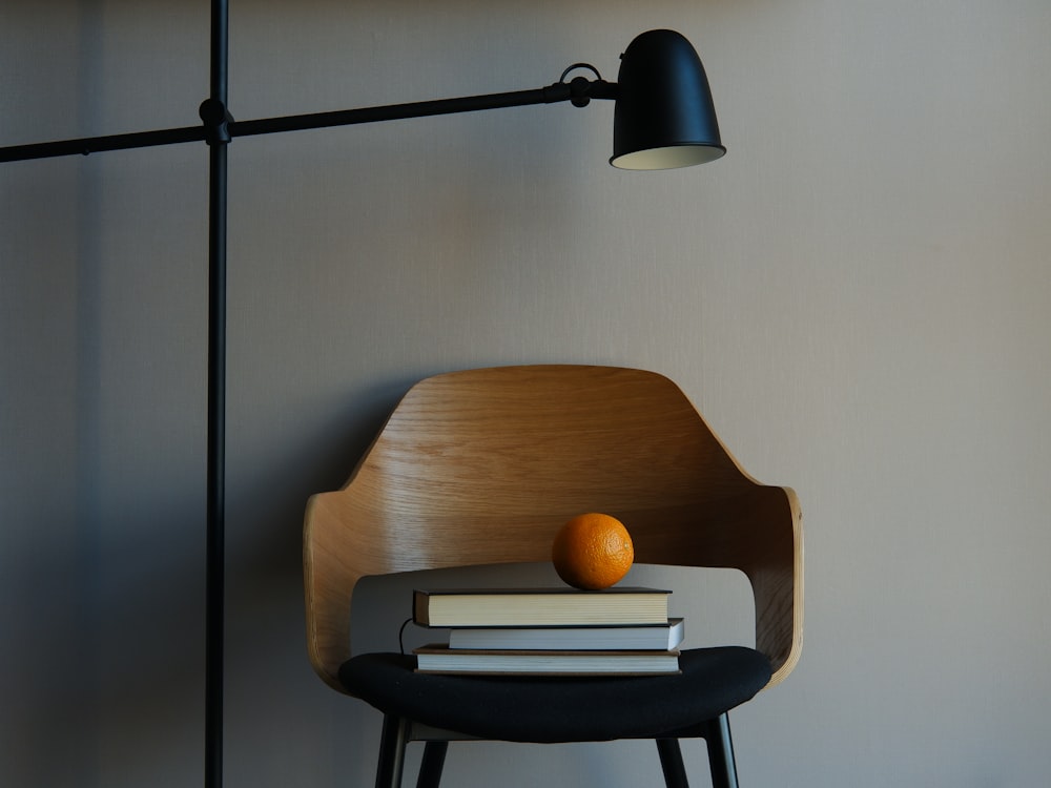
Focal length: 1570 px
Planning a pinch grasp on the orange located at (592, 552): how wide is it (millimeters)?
Roughly 78 millimeters.

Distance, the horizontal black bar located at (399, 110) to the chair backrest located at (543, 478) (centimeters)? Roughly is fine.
Roughly 50 centimeters.

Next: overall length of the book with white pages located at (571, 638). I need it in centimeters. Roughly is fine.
Roughly 24 centimeters.

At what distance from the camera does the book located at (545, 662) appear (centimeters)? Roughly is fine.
Roughly 158 centimeters.

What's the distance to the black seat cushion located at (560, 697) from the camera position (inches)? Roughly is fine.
Roughly 59 inches.

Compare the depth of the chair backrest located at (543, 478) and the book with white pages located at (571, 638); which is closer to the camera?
The book with white pages.

